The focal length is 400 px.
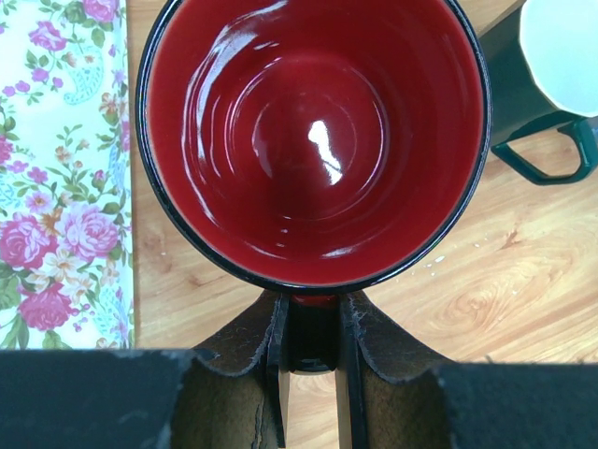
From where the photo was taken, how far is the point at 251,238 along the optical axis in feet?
0.42

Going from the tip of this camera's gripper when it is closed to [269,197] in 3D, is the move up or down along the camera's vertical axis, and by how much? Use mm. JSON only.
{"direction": "up", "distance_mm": 28}

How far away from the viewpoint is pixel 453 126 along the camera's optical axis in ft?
0.36

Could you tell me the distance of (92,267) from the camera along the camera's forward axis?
0.25 meters

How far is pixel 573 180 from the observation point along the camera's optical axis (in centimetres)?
24.9

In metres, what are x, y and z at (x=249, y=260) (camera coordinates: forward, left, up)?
(0.112, 0.013, -0.010)

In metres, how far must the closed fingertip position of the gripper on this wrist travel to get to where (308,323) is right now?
0.03

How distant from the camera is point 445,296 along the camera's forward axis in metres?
0.31

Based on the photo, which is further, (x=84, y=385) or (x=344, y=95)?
(x=344, y=95)

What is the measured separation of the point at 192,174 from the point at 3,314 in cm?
18.7

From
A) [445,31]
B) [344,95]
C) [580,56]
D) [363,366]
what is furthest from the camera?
[580,56]

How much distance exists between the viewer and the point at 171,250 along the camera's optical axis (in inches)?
10.33

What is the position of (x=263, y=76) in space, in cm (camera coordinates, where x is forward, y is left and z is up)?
(13.9, 1.2, 5.1)

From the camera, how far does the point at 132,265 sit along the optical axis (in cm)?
24.0

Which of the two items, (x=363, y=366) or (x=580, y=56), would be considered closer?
(x=363, y=366)

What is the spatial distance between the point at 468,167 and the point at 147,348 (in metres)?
0.22

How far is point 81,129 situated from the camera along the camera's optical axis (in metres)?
0.25

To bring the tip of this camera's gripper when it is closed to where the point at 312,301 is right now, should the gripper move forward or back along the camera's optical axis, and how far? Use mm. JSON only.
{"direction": "back", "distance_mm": 31}

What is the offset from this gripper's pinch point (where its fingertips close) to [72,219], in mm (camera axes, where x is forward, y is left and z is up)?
(97, 141, 22)

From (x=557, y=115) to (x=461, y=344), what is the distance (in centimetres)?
18.2

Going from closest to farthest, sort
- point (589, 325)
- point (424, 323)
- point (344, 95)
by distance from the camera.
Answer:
point (344, 95) → point (424, 323) → point (589, 325)

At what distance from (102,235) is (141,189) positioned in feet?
0.12

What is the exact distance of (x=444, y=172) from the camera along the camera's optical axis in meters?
0.11

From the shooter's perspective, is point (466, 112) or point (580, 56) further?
point (580, 56)

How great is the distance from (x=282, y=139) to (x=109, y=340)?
0.584ft

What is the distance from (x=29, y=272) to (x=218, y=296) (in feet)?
0.35

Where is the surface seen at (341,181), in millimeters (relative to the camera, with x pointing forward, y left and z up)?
(145, -15, 16)
